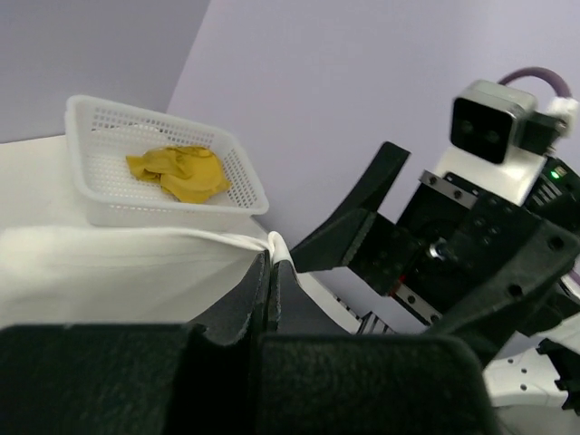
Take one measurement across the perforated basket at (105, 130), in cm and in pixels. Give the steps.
True size: about 35.4 cm
Edges: (71, 159), (252, 167)
Size in pixels = sqrt((252 - 71)^2 + (167 - 159)^2) = 181 px
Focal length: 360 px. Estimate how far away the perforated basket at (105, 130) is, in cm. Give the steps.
Depth = focal length * true size / size in pixels = 360 * 35.4 / 181 = 70.4 cm
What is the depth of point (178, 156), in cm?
76.5
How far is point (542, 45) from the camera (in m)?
0.517
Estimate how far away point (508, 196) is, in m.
0.226
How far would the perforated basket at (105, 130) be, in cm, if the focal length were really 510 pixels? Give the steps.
Depth = focal length * true size / size in pixels = 510 * 35.4 / 181 = 99.7 cm
